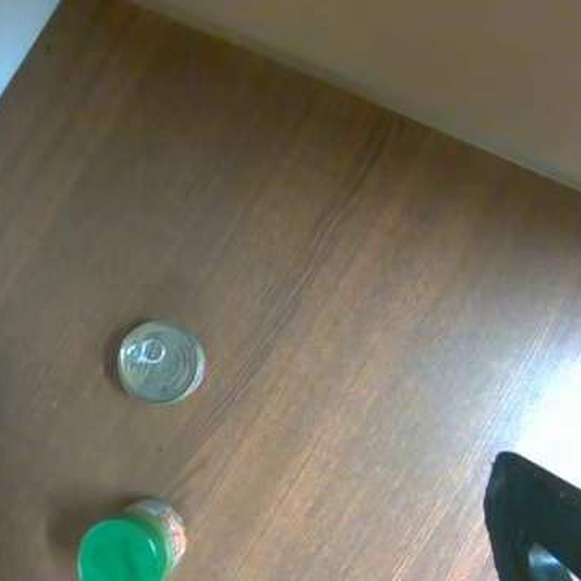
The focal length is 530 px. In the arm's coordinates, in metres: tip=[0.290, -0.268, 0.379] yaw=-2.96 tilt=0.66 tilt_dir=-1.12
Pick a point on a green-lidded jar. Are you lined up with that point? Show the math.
Green-lidded jar: pixel (133, 546)
Going straight down, the gripper lands at: (310, 412)
Offset right in the image ≈ -0.133 m
Offset up in the image ≈ -0.099 m
Image right, in the arm's axes = (cos(yaw), sin(yaw)) = (cos(-2.96), sin(-2.96)) = (-0.984, -0.181)
Image up, in the arm's axes = (-sin(yaw), cos(yaw)) = (0.181, -0.984)
Move = offset right × image right + offset up × image up = -0.133 × (-0.984, -0.181) + (-0.099) × (0.181, -0.984) = (0.113, 0.121) m
Goal = tip + move = (0.290, -0.268) + (0.113, 0.121) = (0.403, -0.147) m
Length of the move = √(0.113² + 0.121²) = 0.166 m
Lined up (within 0.02 m)? 0.166 ≥ 0.02, so no
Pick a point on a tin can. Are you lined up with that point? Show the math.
Tin can: pixel (162, 357)
Going straight down, the gripper lands at: (310, 412)
Offset right in the image ≈ -0.130 m
Offset up in the image ≈ 0.049 m
Image right, in the arm's axes = (cos(yaw), sin(yaw)) = (cos(-2.96), sin(-2.96)) = (-0.984, -0.181)
Image up, in the arm's axes = (-sin(yaw), cos(yaw)) = (0.181, -0.984)
Move = offset right × image right + offset up × image up = -0.130 × (-0.984, -0.181) + 0.049 × (0.181, -0.984) = (0.137, -0.025) m
Goal = tip + move = (0.290, -0.268) + (0.137, -0.025) = (0.427, -0.293) m
Length of the move = √(0.137² + (-0.025)²) = 0.139 m
Lined up (within 0.02 m)? 0.139 ≥ 0.02, so no
